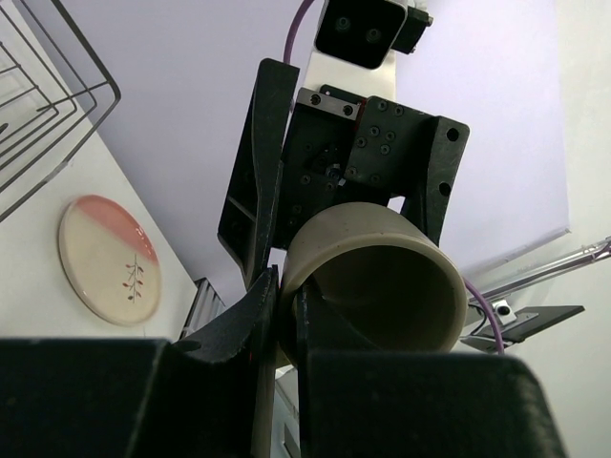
Prompt: Is it more than 10 centimetres from the camera to the surface at (237, 197)? (Y/N)
Response: Y

Prompt: The surface at (237, 197) to the surface at (494, 170), how far?
Response: roughly 78.9 centimetres

Prompt: I'm trying to figure out if the surface at (521, 319) or the surface at (306, 208) is closer to the camera. Which?
Response: the surface at (306, 208)

Prompt: Give an estimate of the distance between the surface at (306, 208) and the surface at (163, 308).
Response: roughly 51.9 centimetres

Prompt: Can you measure the surface at (441, 88) to the surface at (521, 319)?
Response: roughly 58.7 centimetres

Prompt: Along the viewing direction, how far away is the surface at (441, 88)?
Response: roughly 74.2 centimetres

Prompt: The surface at (494, 170) or the surface at (163, 308), which one's closer?
Response: the surface at (163, 308)

Prompt: Guess how far the surface at (139, 212) is from the lens.
Response: roughly 70.8 centimetres

